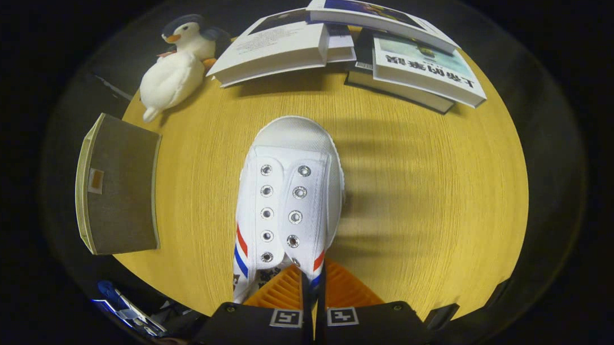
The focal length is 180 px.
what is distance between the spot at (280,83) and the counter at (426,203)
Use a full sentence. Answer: A string stretched from the spot at (280,83) to the counter at (426,203) would measure 31.4 cm.
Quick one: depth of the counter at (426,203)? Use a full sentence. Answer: The z-distance from the camera to the counter at (426,203) is 20.4 cm.
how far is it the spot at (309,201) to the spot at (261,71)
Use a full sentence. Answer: The vector from the spot at (309,201) to the spot at (261,71) has a length of 21.0 cm.
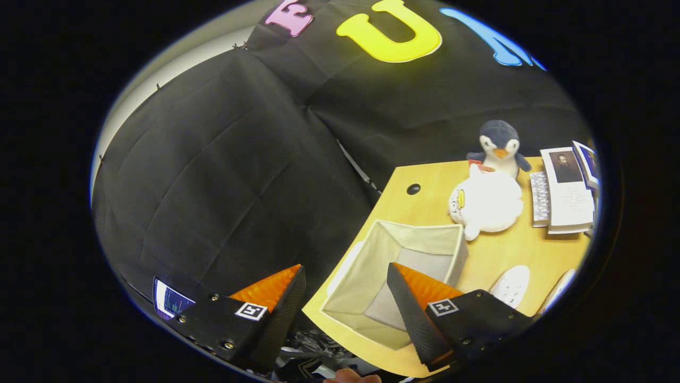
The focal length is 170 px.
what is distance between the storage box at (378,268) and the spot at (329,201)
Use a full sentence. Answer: A string stretched from the storage box at (378,268) to the spot at (329,201) would measure 69.5 cm.
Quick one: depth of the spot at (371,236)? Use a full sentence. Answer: The z-distance from the camera to the spot at (371,236) is 36.6 cm.
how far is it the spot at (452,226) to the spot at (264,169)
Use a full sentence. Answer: The vector from the spot at (452,226) to the spot at (264,169) has a length of 82.3 cm.
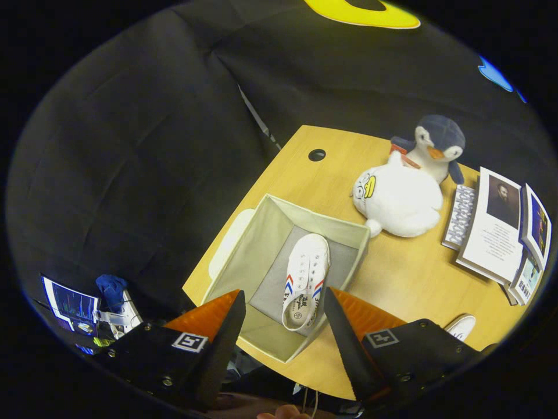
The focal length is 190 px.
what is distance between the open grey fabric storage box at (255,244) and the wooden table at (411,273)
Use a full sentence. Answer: A string stretched from the open grey fabric storage box at (255,244) to the wooden table at (411,273) would measure 34.3 cm.
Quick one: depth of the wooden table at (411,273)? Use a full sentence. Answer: The z-distance from the camera to the wooden table at (411,273) is 31.3 cm.
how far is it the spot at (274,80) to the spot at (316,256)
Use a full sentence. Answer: The vector from the spot at (274,80) to the spot at (316,256) has a length of 76.5 cm.
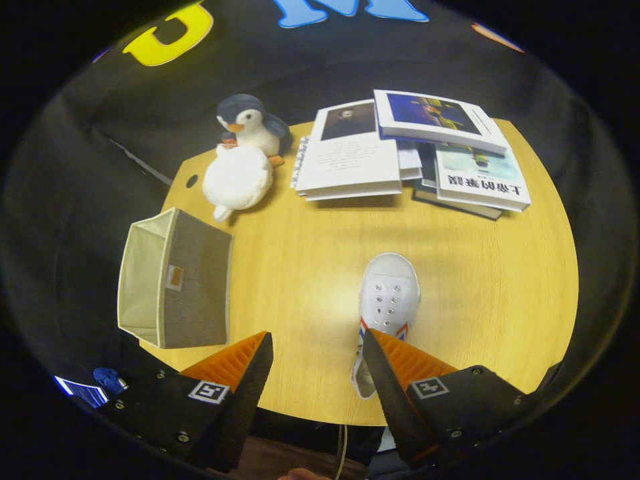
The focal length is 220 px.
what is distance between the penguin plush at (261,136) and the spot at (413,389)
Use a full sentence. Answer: A string stretched from the penguin plush at (261,136) to the spot at (413,389) would measure 53.1 cm.
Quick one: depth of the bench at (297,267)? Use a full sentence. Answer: The z-distance from the camera to the bench at (297,267) is 40.1 cm.
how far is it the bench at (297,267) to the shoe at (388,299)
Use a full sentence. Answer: The vector from the bench at (297,267) to the shoe at (388,299) has a length of 18.8 cm.
